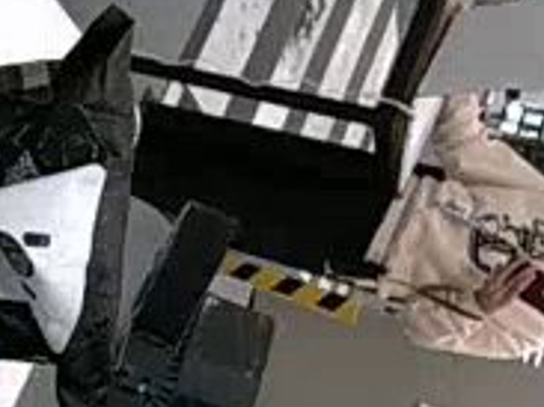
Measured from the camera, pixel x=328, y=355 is 2.41 m away.
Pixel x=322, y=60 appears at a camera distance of 3.95 m.
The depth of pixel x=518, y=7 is 1.41 m.
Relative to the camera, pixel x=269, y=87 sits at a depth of 1.38 m.
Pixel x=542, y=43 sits 1.29 m from the camera.
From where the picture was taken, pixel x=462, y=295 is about 1.56 m away.
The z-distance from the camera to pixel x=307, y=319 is 2.48 m.
